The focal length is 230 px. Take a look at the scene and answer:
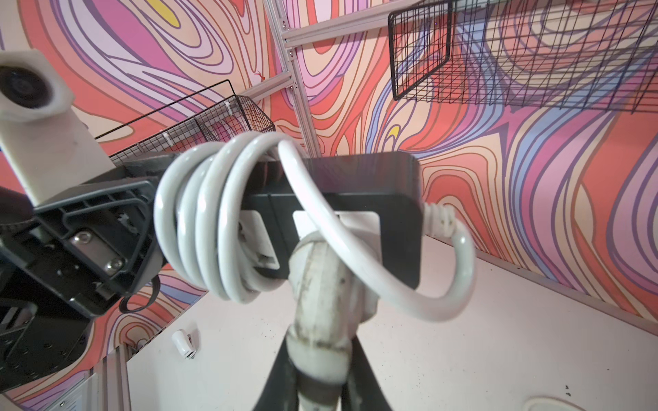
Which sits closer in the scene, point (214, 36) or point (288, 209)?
point (288, 209)

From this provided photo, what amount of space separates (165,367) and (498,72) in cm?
83.8

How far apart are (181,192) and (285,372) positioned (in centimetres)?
7.8

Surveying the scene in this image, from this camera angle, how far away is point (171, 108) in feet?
1.670

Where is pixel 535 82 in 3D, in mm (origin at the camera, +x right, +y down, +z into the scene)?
(322, -170, 339)

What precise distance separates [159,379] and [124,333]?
0.179 metres

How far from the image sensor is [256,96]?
611 mm

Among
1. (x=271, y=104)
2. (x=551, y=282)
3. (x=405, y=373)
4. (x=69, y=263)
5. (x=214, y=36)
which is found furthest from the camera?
(x=271, y=104)

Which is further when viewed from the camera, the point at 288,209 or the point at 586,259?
the point at 586,259

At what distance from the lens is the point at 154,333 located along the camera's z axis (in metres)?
0.634

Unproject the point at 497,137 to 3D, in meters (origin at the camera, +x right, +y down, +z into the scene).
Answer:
(0.321, -0.113, 0.409)

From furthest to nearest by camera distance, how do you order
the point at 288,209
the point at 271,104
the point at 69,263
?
the point at 271,104
the point at 69,263
the point at 288,209

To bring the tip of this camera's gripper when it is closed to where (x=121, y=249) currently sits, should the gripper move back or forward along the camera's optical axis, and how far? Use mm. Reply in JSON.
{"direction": "forward", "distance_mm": 47}

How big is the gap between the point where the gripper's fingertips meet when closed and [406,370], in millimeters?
401

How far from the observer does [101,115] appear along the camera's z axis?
442mm

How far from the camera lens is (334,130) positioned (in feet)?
2.302

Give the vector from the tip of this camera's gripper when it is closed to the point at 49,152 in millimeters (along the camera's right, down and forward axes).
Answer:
(-166, -81, 47)

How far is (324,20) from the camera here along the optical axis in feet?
1.644

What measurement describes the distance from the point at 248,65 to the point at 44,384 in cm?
82.9

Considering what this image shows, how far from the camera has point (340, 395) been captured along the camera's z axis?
0.061 metres

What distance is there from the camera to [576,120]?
0.328m

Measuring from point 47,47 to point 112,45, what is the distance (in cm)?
8.8

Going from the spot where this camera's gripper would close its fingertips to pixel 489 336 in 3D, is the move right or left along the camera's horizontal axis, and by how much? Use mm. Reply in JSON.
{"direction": "right", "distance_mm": 301}

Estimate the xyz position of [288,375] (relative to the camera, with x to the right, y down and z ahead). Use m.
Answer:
(-0.008, 0.043, 0.062)

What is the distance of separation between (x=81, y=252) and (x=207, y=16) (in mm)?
570

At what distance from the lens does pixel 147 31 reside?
45.2 centimetres

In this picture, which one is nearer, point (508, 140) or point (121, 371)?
point (508, 140)
